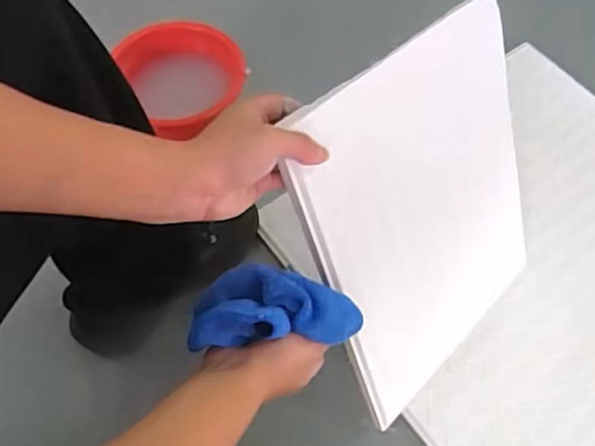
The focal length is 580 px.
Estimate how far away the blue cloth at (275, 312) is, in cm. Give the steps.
Opposite edges: (190, 324), (362, 317)
Actual span ≈ 14.0 cm
Span in pixels = √((362 − 190)² + (324 − 317)²) = 172 px
Depth = focal length × actual span ÷ span in pixels = 580 × 14.0 ÷ 172 = 47.2 cm
